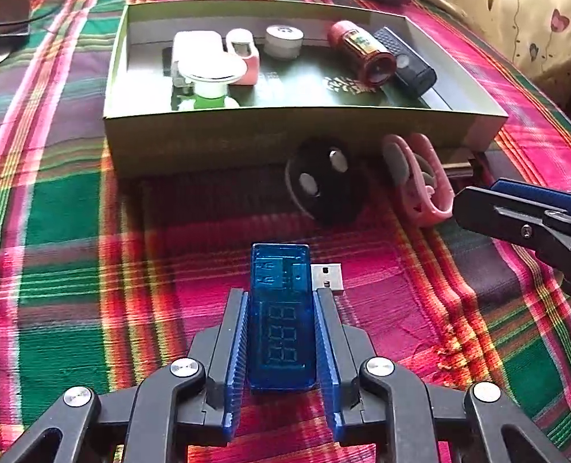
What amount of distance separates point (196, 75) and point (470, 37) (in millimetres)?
459

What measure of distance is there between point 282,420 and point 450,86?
25.9 centimetres

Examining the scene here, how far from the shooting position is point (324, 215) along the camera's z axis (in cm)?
14.9

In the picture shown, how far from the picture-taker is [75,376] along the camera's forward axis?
10.3 centimetres

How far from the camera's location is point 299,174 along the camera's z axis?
149 millimetres

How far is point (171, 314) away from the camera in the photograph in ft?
0.41

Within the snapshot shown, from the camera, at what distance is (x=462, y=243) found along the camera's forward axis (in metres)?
0.17

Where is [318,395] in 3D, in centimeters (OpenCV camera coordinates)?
(1.2, 5.9, 11.7)

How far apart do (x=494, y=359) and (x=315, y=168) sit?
12.1 centimetres

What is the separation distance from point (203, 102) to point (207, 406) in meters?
0.15

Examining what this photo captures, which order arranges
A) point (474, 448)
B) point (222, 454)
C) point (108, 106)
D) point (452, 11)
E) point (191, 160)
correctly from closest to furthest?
1. point (474, 448)
2. point (222, 454)
3. point (108, 106)
4. point (191, 160)
5. point (452, 11)

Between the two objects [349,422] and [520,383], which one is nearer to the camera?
[349,422]

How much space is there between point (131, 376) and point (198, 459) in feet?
0.12

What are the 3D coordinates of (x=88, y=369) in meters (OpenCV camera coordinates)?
(-0.070, 0.051, 0.105)

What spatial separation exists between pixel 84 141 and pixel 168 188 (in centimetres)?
6.0

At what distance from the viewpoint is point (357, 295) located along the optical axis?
14.3 centimetres

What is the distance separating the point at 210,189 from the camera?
0.527 feet

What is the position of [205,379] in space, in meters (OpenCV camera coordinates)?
(-0.018, 0.035, 0.076)

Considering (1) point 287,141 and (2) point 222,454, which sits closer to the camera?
(2) point 222,454

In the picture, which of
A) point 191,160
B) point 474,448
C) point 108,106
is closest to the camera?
point 474,448

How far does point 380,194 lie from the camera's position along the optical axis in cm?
17.9

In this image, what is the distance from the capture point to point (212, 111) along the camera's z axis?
0.14m

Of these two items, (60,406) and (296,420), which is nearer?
(60,406)
